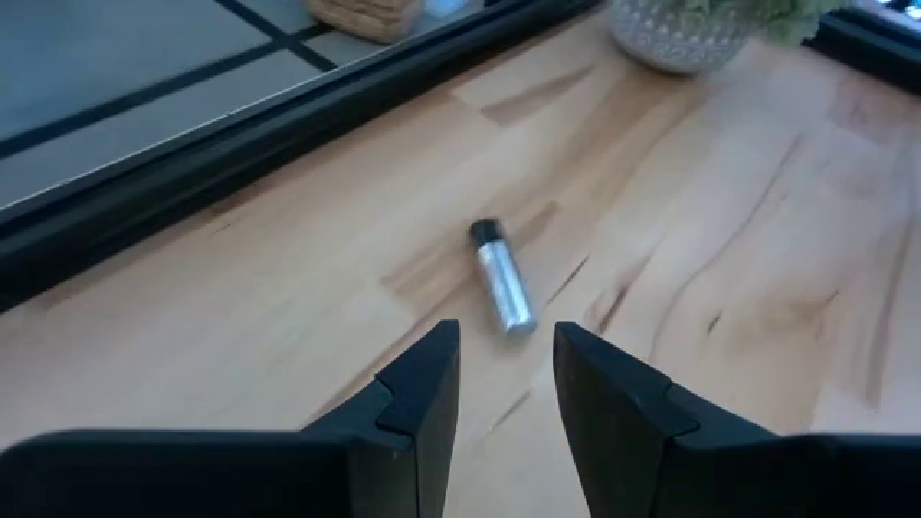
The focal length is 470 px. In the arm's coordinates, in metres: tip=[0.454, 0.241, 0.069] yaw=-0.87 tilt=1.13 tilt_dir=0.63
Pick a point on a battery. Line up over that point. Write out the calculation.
Battery: at (497, 281)
Spot straight below the gripper: (475, 437)
Offset right in the image ~ 0.006 m
Offset up in the image ~ 0.052 m
Image right, in the arm's axes = (cos(yaw), sin(yaw)) = (cos(-0.87), sin(-0.87)) = (0.645, -0.764)
Image up, in the arm's axes = (-sin(yaw), cos(yaw)) = (0.764, 0.645)
Move = offset right * image right + offset up * image up = 0.006 * (0.645, -0.764) + 0.052 * (0.764, 0.645) = (0.044, 0.029) m
Goal = tip + move = (0.454, 0.241) + (0.044, 0.029) = (0.498, 0.270) m
Distance to move = sqrt(0.044**2 + 0.029**2) = 0.053 m
Lined up already (within 0.02 m)? 0.053 >= 0.02, so no
